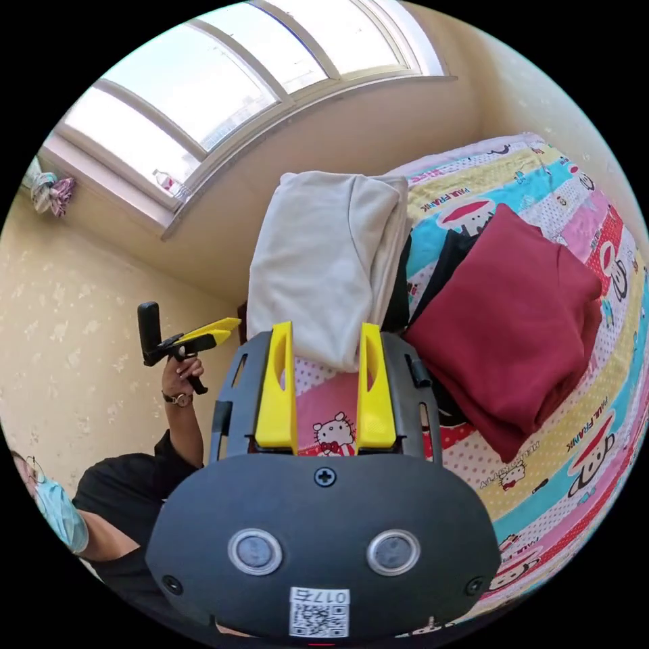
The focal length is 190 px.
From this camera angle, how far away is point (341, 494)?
3.9 cm

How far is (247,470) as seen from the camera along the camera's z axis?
44 mm

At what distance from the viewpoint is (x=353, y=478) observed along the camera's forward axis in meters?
0.043

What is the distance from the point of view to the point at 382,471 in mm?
44

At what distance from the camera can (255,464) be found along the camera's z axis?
0.046 m

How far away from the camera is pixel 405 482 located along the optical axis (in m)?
0.041
